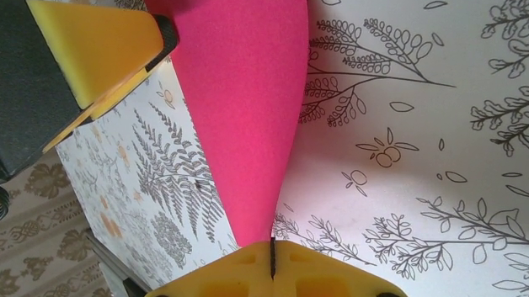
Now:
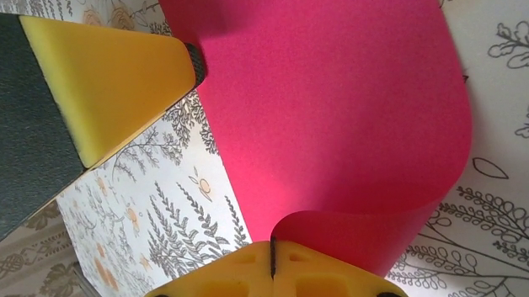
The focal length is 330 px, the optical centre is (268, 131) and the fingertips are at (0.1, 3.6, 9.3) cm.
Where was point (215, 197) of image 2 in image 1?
[176, 104]
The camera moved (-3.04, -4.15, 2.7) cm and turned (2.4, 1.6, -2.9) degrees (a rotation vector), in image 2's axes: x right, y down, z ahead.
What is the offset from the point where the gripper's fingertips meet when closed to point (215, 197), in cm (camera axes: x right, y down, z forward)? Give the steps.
Match in image 1: (176, 104)
Lens distortion: small
Corrected for the turn = (176, 104) rotated by (-2.4, -1.6, 2.9) degrees = (167, 113)
Disparity in y = 113 − 197 = -84 px
Pixels from centre = 113 − 131 = -18 px
Depth = (focal length × move down − pixels from centre × move ahead) / disparity = (330 × (-4.15) − (-18) × 2.7) / (-84) = (-1369.5 − (-48.6)) / (-84) = -1320.9 / (-84) = 15.7 cm
Right of the camera = (x − centre x) × depth / focal length = (215 − 268) × 15.7 / 330 = -2.5 cm
Down from the camera = (y − centre y) × depth / focal length = (197 − 131) × 15.7 / 330 = 3.1 cm
From the fingertips = (right, down, depth) − fingertips = (-2.5, 3.1, 15.7) − (0.1, 3.6, 9.3) = (-2.6, -0.5, 6.4) cm
Would the fingertips close on that exact spot? no
